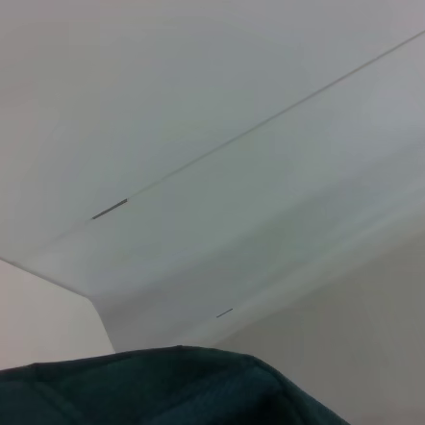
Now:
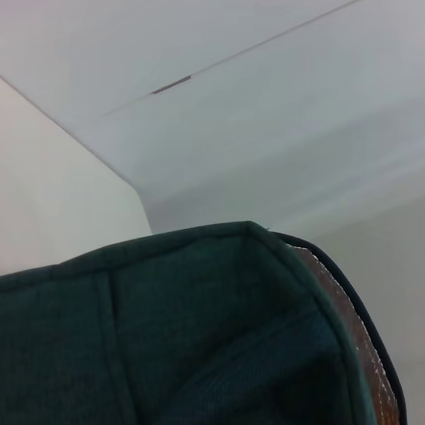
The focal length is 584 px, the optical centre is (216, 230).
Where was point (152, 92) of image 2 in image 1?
[91, 218]
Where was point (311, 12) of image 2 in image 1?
[229, 135]
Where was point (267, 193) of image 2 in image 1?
[222, 281]
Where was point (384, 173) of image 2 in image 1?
[332, 247]
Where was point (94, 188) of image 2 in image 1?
[43, 313]
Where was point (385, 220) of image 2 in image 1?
[342, 287]
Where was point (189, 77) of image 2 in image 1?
[126, 200]
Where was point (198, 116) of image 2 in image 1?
[140, 230]
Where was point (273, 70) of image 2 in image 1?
[204, 183]
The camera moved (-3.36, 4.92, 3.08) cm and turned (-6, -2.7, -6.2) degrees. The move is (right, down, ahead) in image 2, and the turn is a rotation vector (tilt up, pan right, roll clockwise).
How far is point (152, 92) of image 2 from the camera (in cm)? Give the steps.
Same point in image 1: (91, 218)
Lens distortion: small
Corrected for the turn = (91, 218) rotated by (6, 2.7, 6.2) degrees = (124, 145)
Shift in y = 145 - 92 = 53 px
Pixels from centre = 145 - 230 = -85 px
Depth = (focal length * move down - pixels from centre * move ahead) / shift = (584 * 4.92 - (-85) * 3.08) / 53 = (2873.28 - (-261.8)) / 53 = 3135.08 / 53 = 59.2 cm
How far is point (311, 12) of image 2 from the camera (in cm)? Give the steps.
Same point in image 1: (229, 135)
Lens distortion: small
Corrected for the turn = (229, 135) rotated by (6, 2.7, 6.2) degrees = (271, 74)
Shift in y = 74 - 12 = 62 px
Pixels from centre = 74 - 230 = -156 px
Depth = (focal length * move down - pixels from centre * move ahead) / shift = (584 * 4.92 - (-156) * 3.08) / 62 = (2873.28 - (-480.48)) / 62 = 3353.76 / 62 = 54.1 cm
